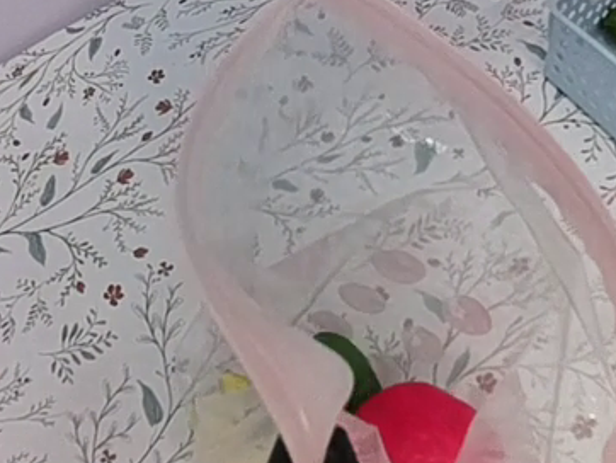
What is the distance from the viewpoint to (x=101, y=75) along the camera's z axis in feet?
1.73

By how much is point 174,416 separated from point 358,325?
14.2 centimetres

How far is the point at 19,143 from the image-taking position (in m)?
0.51

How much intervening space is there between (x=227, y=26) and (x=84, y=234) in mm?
240

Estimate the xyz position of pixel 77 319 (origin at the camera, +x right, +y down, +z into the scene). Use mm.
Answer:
(-178, 71, 426)

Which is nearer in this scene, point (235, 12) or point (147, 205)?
point (147, 205)

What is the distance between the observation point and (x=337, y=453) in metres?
0.09

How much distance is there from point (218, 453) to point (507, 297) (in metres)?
0.22

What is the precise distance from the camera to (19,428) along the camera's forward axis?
0.39 m

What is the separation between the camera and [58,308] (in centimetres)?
43.1

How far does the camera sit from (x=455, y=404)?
32.2cm

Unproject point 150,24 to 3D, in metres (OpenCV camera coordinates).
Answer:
(-0.162, -0.208, 0.551)

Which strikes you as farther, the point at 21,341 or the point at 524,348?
the point at 21,341

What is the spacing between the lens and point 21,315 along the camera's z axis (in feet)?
1.42

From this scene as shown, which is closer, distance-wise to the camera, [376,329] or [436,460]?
[436,460]

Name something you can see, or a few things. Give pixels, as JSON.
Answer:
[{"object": "zipper", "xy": [252, 349]}, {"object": "bag", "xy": [451, 230]}]

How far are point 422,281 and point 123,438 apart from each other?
0.24m

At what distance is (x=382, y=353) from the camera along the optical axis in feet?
1.21
